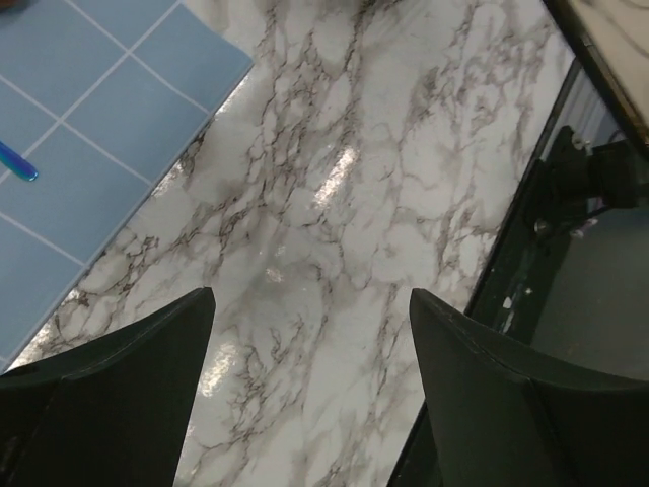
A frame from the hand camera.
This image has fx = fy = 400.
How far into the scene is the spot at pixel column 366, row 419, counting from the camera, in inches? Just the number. 17.0
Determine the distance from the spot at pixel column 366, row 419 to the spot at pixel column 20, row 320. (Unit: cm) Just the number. 33.3
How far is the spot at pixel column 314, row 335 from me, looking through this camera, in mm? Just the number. 407
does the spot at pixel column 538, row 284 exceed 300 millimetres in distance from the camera Yes.
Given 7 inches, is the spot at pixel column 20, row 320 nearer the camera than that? No.
